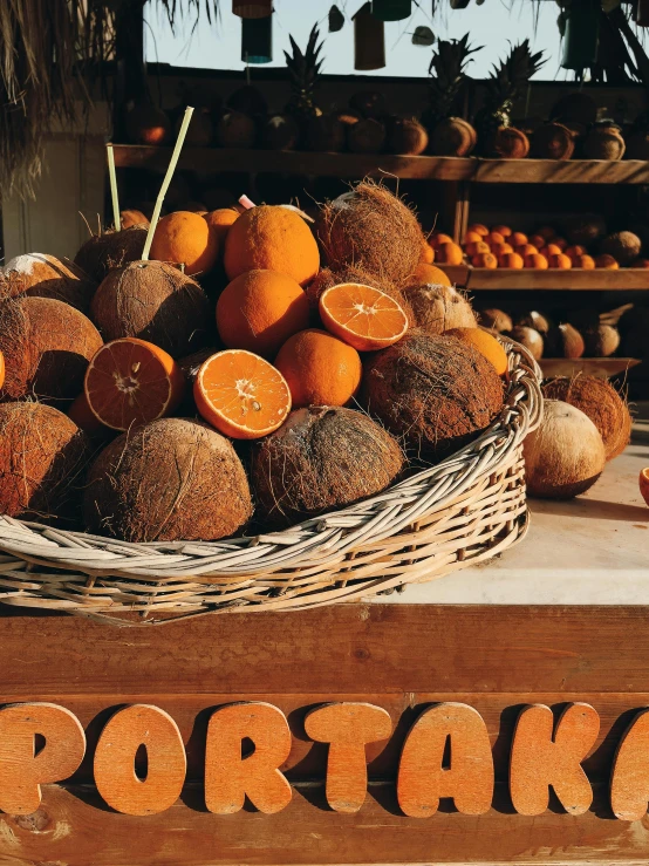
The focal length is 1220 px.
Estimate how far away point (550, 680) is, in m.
0.959
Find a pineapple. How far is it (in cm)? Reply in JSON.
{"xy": [446, 100], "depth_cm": 242.3}
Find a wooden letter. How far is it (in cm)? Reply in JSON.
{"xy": [459, 770], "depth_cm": 95.1}
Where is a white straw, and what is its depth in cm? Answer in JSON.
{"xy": [166, 182], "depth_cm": 115.4}
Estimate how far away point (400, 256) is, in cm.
115.2
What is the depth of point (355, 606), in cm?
94.0
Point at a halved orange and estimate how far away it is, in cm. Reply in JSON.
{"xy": [132, 383], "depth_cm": 100.6}
